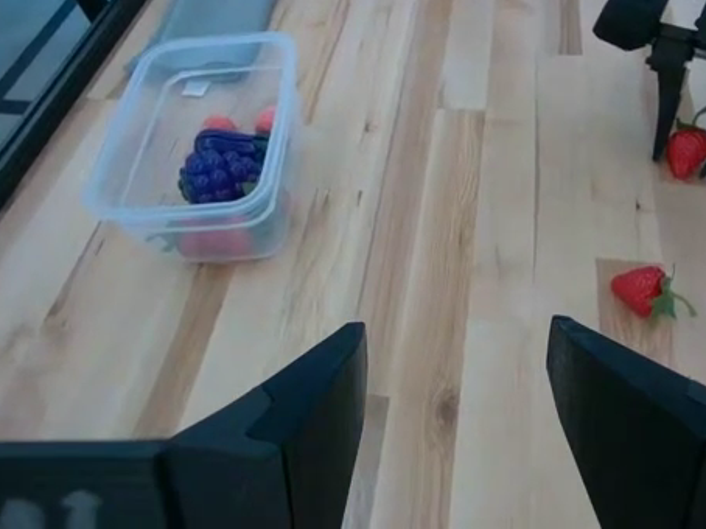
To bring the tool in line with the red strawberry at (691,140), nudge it right.
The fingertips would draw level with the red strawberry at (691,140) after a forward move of 28.9 cm.
